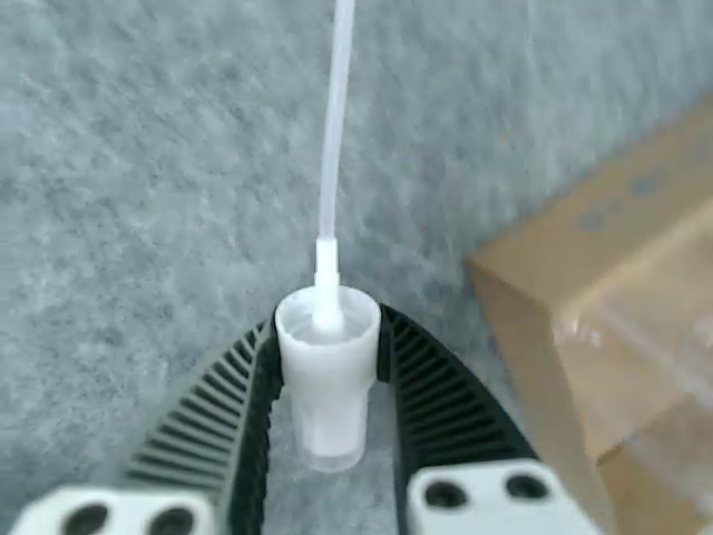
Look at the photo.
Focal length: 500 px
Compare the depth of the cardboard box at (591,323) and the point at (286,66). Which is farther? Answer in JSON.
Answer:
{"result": "cardboard box at (591,323)"}
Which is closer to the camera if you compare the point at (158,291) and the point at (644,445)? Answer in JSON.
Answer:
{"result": "point at (158,291)"}
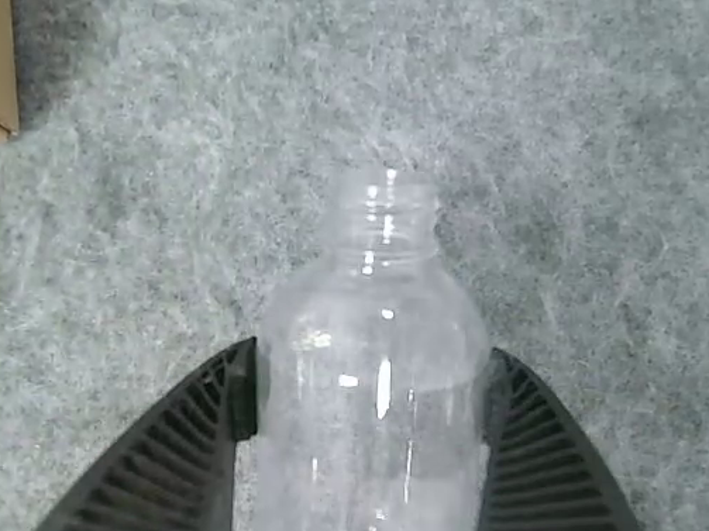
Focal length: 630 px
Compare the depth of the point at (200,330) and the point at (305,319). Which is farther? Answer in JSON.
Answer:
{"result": "point at (200,330)"}
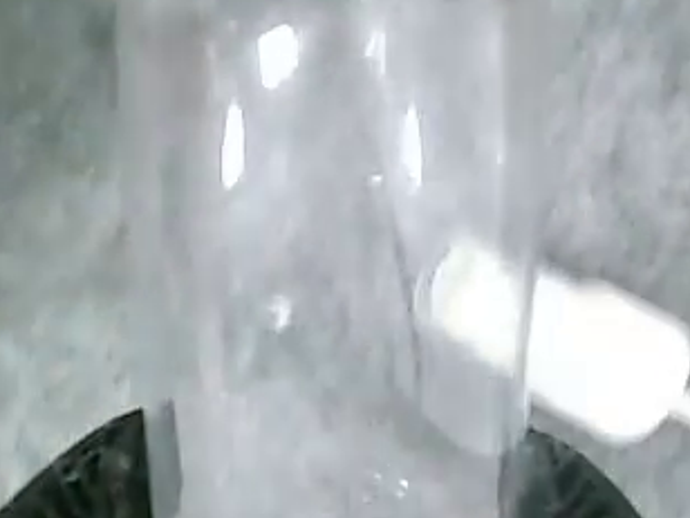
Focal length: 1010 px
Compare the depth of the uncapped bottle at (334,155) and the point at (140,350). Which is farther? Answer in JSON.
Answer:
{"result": "point at (140,350)"}
